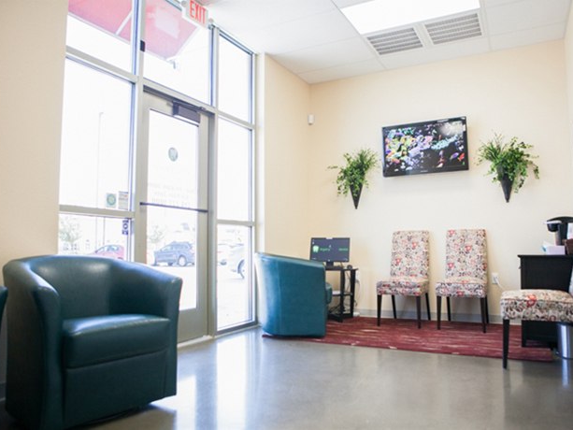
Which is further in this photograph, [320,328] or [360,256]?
[360,256]

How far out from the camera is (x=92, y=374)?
7.14ft

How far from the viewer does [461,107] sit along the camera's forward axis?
5.31 m

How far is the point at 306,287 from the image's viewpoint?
425cm

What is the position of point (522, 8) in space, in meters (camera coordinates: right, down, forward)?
(2.19, -1.92, 4.18)

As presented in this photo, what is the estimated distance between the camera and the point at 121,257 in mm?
3574

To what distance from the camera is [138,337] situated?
2.35 meters

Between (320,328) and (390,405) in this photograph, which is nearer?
(390,405)

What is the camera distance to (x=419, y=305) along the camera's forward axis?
4701mm

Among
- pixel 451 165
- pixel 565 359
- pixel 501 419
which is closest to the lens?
pixel 501 419

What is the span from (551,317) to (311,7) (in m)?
3.27

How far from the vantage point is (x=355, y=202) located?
5.78 m

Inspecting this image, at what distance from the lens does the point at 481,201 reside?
16.8 ft

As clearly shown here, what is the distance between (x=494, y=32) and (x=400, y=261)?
2.65 metres

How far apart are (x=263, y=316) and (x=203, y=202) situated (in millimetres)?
1252

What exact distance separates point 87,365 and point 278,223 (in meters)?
3.38

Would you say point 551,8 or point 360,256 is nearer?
point 551,8

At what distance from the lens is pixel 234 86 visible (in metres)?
5.02

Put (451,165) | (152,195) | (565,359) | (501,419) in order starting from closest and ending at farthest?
1. (501,419)
2. (565,359)
3. (152,195)
4. (451,165)

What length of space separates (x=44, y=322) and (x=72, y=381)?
1.01ft

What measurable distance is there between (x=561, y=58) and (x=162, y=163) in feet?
14.2

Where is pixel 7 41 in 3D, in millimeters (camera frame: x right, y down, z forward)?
(-1662, -1035, 2750)

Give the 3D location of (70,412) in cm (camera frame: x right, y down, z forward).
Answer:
(-99, 91, 211)
